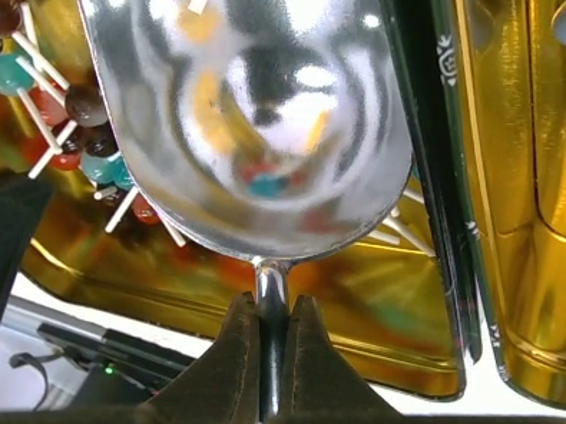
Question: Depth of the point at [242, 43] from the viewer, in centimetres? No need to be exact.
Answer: about 11 centimetres

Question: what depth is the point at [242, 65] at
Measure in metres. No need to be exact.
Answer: about 0.11 metres

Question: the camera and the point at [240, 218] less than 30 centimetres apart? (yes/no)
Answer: yes

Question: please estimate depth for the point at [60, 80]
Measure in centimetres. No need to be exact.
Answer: about 19 centimetres

